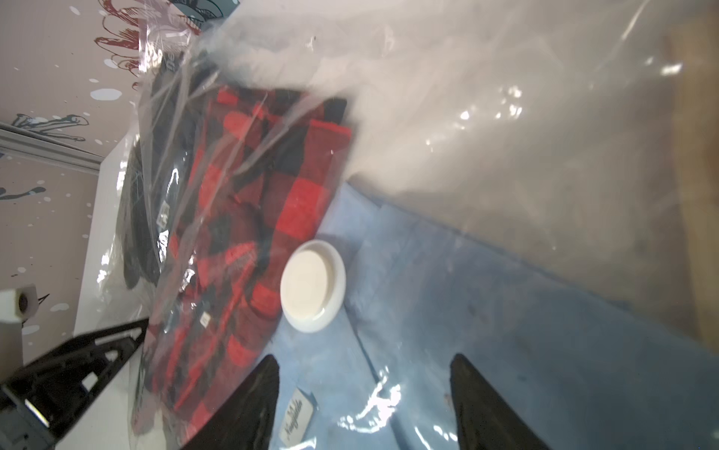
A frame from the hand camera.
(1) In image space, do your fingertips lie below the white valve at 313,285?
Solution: yes
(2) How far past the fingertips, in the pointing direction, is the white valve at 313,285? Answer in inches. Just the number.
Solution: 2.2
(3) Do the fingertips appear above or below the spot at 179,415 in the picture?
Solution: above
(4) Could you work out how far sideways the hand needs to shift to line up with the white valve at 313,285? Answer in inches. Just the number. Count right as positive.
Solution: -1.1
